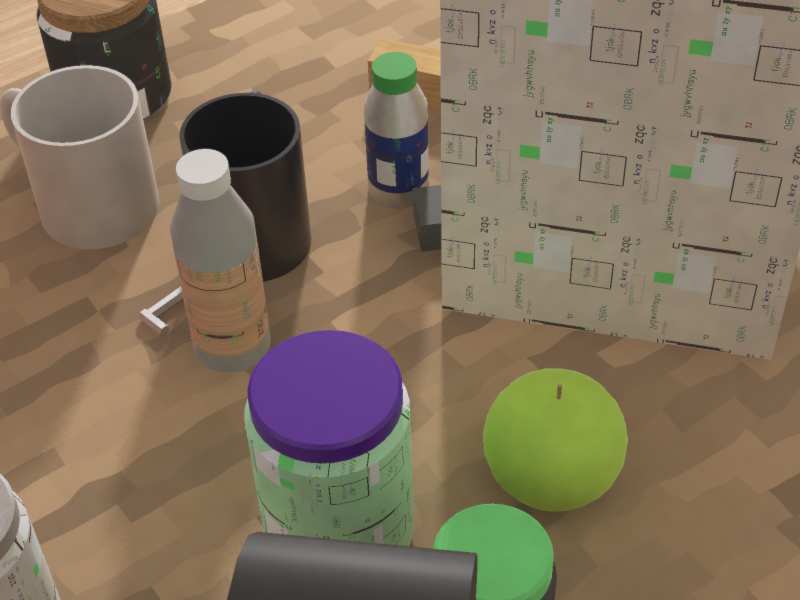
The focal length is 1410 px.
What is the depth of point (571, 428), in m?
0.774
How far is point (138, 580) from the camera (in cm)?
79.9
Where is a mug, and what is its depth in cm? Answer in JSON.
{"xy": [90, 173], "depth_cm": 93.4}
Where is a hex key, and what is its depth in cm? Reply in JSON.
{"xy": [159, 310], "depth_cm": 93.4}
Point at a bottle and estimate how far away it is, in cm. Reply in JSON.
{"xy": [218, 265], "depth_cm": 83.3}
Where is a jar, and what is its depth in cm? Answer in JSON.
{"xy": [331, 440], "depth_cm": 69.7}
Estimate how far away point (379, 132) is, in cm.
95.6
